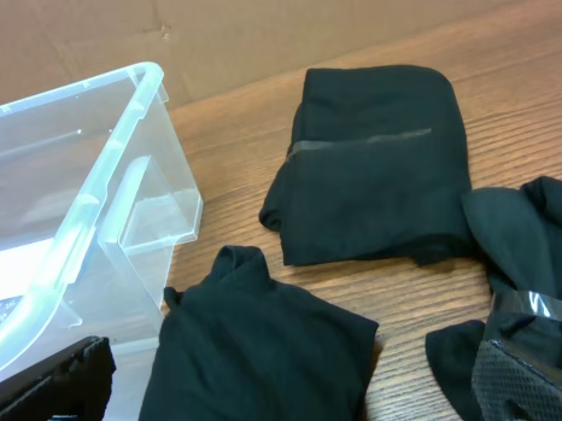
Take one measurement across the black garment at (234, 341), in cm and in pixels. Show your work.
True span ≈ 12.5 cm
Endpoints: (159, 339), (373, 345)
Span in pixels = √((373 - 159)² + (345 - 339)²) = 214 px
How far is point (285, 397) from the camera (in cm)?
19.1
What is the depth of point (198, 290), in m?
0.246
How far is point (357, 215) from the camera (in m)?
0.285
